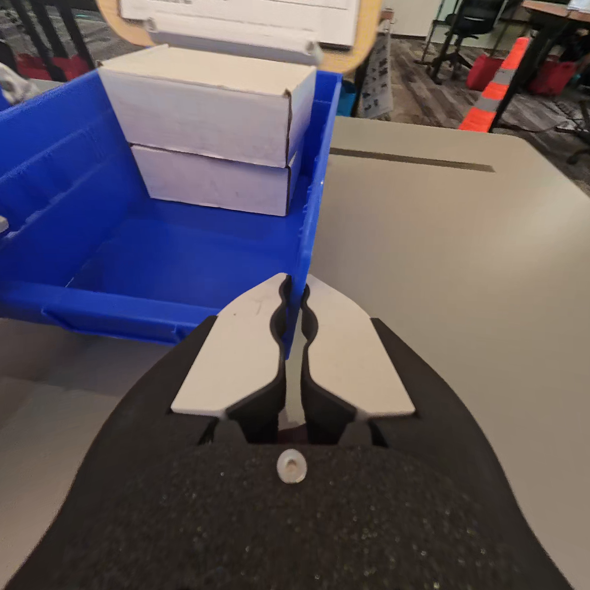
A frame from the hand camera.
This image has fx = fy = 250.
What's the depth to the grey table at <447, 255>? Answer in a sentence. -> It's 29.4 centimetres away.
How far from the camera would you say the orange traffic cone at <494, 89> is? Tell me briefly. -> Around 133.3 centimetres.
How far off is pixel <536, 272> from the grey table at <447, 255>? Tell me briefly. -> Around 10.3 centimetres, point to point.
